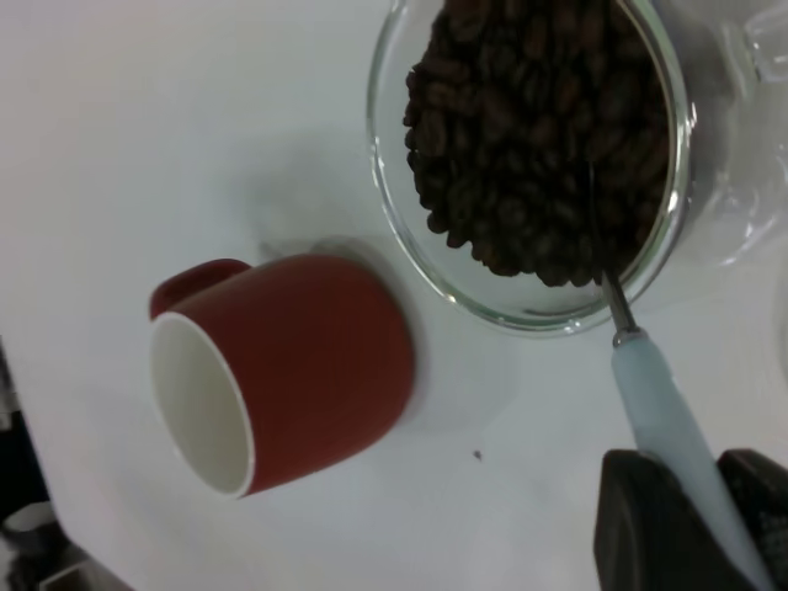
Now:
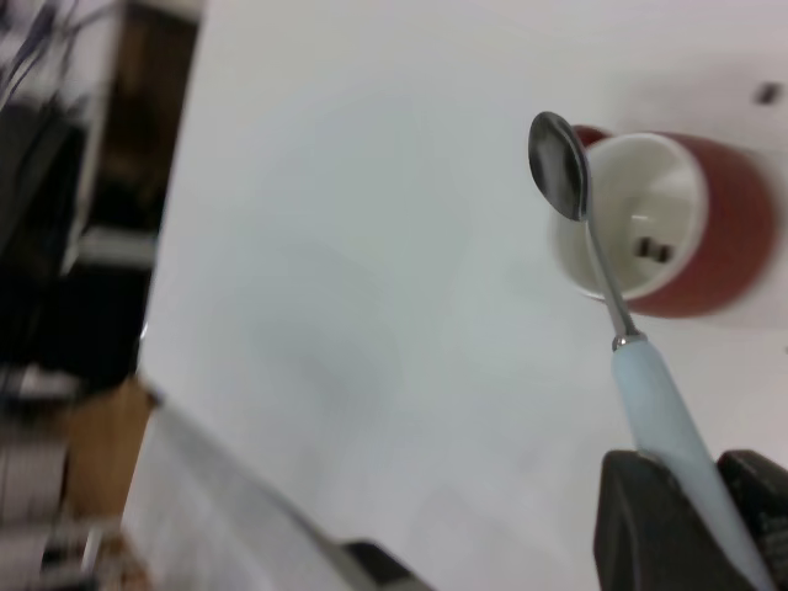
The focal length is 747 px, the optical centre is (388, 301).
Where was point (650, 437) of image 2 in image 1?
moved
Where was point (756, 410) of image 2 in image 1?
[475, 524]
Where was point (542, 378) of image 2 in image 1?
[314, 509]
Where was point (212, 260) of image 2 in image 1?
[59, 421]
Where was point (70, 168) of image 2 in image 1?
out of view
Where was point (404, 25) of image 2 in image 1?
[85, 158]
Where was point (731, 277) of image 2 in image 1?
[366, 414]
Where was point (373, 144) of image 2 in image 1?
[113, 285]
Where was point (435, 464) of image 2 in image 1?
out of view
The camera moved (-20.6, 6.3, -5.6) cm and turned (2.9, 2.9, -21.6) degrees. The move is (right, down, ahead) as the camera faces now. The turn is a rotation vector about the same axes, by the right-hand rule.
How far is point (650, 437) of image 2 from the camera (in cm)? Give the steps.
Match in image 1: it moved, so can't triangulate
Depth ≈ 12.4 cm
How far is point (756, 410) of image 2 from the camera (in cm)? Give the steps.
Match in image 1: (475, 524)
Lens distortion: small
With the camera's turn undone = (475, 524) rotated by (-2.9, -2.9, 21.6) degrees = (342, 574)
Disparity in x = 342 − 756 = -414 px
Pixels from centre = 342 − 388 = -46 px
Depth = (focal length × move right − pixels from centre × move ahead) ÷ disparity = (747 × (-20.6) − (-46) × (-5.6)) ÷ (-414) = (-15388.2 − 257.6) ÷ (-414) = -15645.8 ÷ (-414) = 37.8 cm
